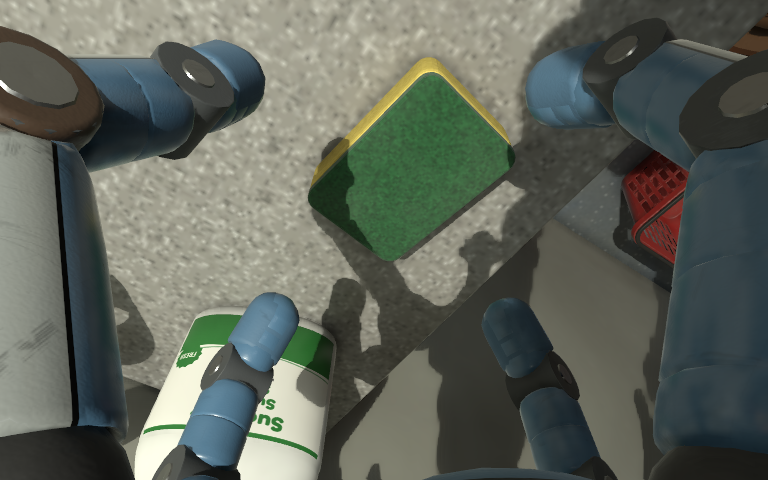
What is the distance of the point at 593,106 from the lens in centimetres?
11.9

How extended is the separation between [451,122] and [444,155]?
0.017 m

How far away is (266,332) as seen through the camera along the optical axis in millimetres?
186

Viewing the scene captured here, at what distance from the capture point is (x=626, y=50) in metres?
0.108

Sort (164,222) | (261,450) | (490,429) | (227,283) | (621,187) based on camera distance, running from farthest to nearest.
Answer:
(621,187) → (490,429) → (227,283) → (164,222) → (261,450)

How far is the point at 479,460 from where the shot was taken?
56.7cm

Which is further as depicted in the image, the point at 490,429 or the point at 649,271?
the point at 649,271

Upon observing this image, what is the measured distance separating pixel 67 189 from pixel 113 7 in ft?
0.693

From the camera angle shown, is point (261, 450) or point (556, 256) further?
point (556, 256)

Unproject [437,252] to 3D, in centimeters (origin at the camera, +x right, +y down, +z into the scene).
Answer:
(3.5, 0.8, 31.4)

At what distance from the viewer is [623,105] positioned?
10.4 cm

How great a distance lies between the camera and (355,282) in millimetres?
332

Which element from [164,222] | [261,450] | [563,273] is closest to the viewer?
[261,450]

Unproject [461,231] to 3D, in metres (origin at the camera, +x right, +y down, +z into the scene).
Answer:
(0.049, -0.005, 0.304)

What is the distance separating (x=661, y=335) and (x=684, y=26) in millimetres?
1185

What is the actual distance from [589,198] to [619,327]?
398mm

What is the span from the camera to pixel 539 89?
132 mm

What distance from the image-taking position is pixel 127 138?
0.301ft

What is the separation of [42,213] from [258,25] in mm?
200

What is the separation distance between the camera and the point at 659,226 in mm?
1390

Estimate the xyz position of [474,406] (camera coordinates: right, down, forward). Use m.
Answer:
(0.117, 0.216, 0.628)

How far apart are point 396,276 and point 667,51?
0.243 metres
